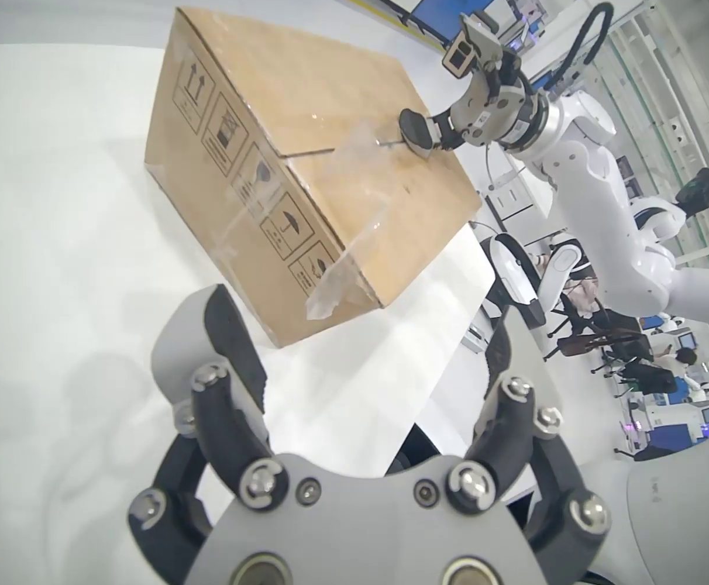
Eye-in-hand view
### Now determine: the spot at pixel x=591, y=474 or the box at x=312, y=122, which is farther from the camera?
the spot at pixel x=591, y=474

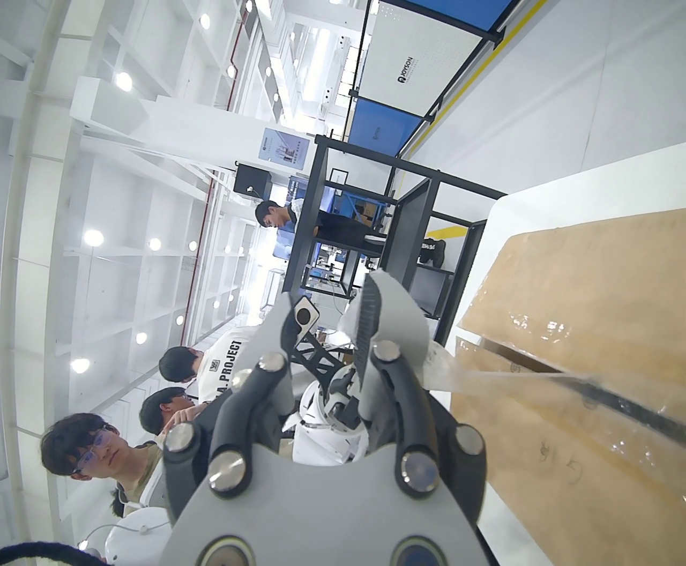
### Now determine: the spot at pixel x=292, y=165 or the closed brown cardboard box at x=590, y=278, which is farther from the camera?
the spot at pixel x=292, y=165

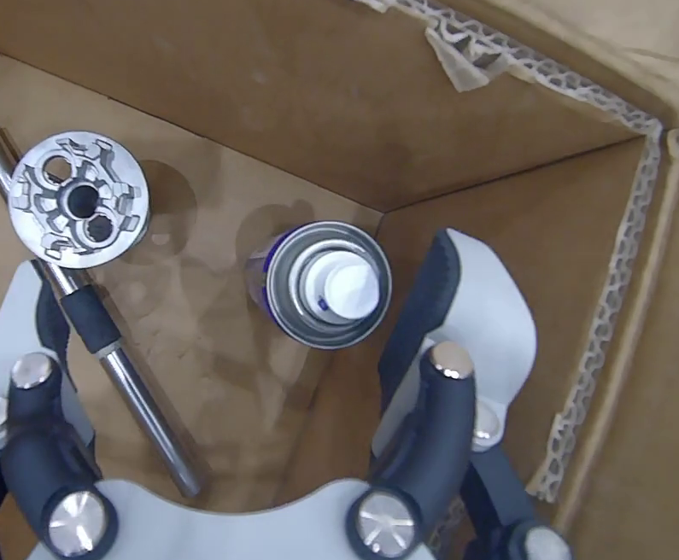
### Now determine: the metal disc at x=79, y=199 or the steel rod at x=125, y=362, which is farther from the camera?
the steel rod

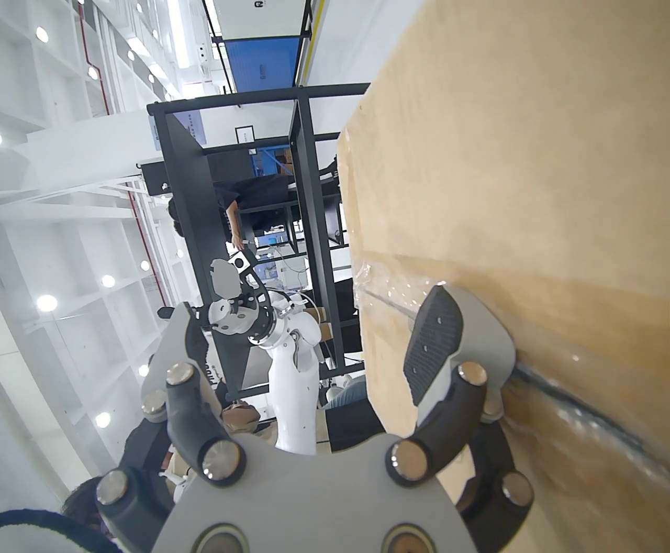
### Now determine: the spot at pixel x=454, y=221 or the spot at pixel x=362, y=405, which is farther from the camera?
the spot at pixel x=362, y=405

